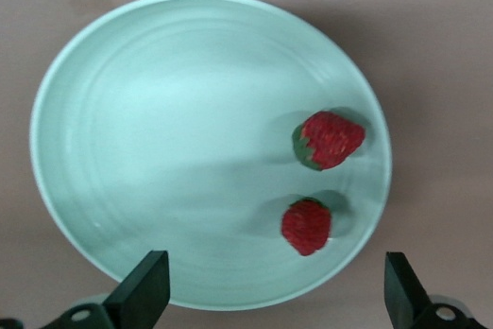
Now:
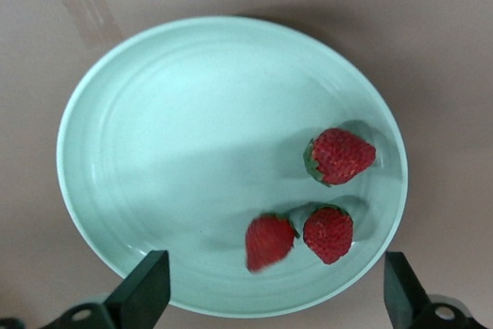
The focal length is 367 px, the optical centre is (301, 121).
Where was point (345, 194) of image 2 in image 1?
[326, 188]
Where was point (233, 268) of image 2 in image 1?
[206, 259]
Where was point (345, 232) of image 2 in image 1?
[323, 224]
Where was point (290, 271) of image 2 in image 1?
[264, 264]
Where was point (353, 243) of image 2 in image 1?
[330, 239]
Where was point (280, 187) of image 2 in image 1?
[262, 176]
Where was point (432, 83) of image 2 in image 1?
[420, 83]
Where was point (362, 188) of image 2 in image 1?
[343, 184]
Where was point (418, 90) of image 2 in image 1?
[406, 88]
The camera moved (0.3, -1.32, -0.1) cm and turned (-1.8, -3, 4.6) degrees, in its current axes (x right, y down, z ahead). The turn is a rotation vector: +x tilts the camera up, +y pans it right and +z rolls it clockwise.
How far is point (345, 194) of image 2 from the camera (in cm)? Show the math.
Same point in image 1: (326, 188)
Lens distortion: small
With the camera's turn undone = (326, 188) rotated by (1.8, 3, -4.6) degrees = (350, 173)
Disparity in y = 173 - 194 = -21 px
Pixels from centre = 173 - 121 = 52 px
Depth = (focal length · move down - pixels from centre · move ahead) / disparity = (367 · (-1.32) - 52 · (-0.1)) / (-21) = (-484.44 - (-5.2)) / (-21) = -479.24 / (-21) = 22.8 cm
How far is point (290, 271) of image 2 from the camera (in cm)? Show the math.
Same point in image 1: (264, 264)
Lens distortion: small
With the camera's turn undone = (264, 264) rotated by (1.8, 3, -4.6) degrees = (295, 252)
Disparity in y = 252 - 271 = -19 px
Pixels from centre = 252 - 121 = 131 px
Depth = (focal length · move down - pixels from centre · move ahead) / disparity = (367 · (-1.32) - 131 · (-0.1)) / (-19) = (-484.44 - (-13.1)) / (-19) = -471.34 / (-19) = 24.8 cm
